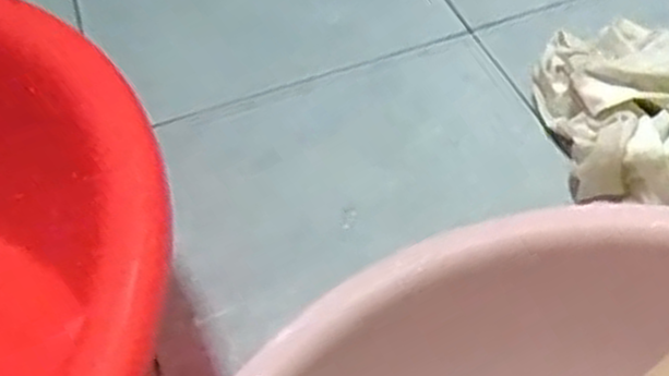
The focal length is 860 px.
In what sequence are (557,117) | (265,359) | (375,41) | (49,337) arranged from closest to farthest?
1. (265,359)
2. (49,337)
3. (557,117)
4. (375,41)

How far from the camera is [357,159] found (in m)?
0.613

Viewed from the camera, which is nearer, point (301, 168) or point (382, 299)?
point (382, 299)

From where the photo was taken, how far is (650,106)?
55.6 centimetres

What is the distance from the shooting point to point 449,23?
70.7cm

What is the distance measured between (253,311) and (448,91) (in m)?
0.233

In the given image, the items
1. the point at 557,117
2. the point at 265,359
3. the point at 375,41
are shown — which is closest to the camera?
the point at 265,359

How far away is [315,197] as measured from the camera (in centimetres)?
58.7

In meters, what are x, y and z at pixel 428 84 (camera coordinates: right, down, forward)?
(0.073, -0.080, 0.664)

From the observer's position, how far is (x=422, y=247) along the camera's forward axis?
368 mm

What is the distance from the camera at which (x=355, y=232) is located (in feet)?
1.891

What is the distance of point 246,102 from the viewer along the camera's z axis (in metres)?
0.661

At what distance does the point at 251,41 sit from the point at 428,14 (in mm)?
148

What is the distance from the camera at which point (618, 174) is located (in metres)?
0.533

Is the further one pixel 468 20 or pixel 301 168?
pixel 468 20

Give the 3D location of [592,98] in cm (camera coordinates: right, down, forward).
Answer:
(16.8, -5.8, 55.4)

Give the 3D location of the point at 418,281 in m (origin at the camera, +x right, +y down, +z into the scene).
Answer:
(0.036, 0.040, 0.364)

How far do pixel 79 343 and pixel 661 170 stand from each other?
0.378m

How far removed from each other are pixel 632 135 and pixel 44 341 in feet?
1.268

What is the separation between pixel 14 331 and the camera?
54.0 cm

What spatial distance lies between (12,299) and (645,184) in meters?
0.400

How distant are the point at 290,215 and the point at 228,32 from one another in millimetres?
227
